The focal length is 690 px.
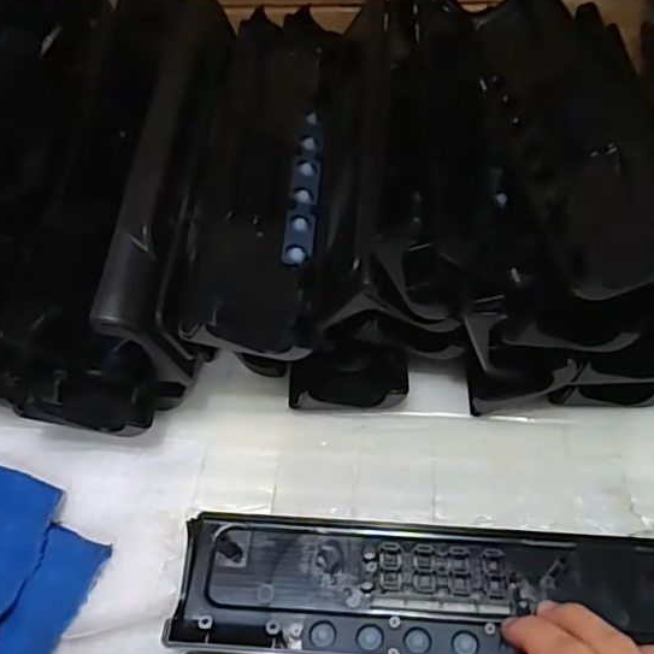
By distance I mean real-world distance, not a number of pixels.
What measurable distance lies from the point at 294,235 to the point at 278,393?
0.301 ft

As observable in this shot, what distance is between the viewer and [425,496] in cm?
35.6

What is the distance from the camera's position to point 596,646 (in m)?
0.263

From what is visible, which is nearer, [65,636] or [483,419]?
[65,636]

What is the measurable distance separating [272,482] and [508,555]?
129 mm

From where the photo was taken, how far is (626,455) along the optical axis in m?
0.364

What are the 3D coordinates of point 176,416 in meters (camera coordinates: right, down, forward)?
(-0.085, 0.052, 0.398)

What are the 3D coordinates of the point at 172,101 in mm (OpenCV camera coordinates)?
(-84, -122, 397)

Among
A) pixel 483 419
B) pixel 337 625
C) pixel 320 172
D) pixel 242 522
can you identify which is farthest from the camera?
pixel 320 172

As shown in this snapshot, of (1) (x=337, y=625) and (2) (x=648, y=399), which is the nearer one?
(1) (x=337, y=625)

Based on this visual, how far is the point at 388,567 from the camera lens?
32.4cm

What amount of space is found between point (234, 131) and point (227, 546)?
240 millimetres

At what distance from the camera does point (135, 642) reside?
1.038ft

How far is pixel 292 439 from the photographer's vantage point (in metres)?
0.384

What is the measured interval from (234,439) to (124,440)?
0.060 m

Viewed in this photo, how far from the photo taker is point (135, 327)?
1.107 feet

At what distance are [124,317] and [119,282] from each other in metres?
0.019

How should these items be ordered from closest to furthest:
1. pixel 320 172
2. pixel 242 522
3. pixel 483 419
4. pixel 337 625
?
pixel 337 625, pixel 242 522, pixel 483 419, pixel 320 172

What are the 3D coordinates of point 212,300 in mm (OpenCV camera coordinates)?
(-59, -13, 369)

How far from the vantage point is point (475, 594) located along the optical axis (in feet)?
1.042

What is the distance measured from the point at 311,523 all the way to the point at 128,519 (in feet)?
0.310

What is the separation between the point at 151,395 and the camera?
1.224 feet
